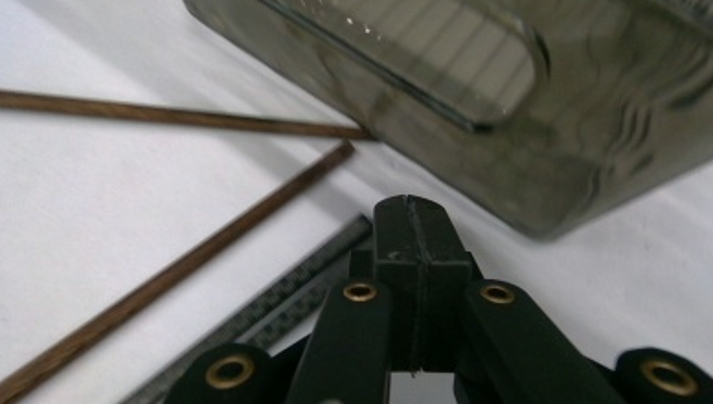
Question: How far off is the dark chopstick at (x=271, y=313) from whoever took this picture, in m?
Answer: 0.095 metres.

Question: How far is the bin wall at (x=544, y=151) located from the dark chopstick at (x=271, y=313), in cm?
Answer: 7.2 centimetres.

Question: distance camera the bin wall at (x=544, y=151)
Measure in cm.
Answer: 8.6 centimetres.

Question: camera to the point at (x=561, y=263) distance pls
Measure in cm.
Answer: 11.8 centimetres.

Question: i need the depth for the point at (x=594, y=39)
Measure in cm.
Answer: 6.1 centimetres.

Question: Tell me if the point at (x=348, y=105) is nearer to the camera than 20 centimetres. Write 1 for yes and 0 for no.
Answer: 1

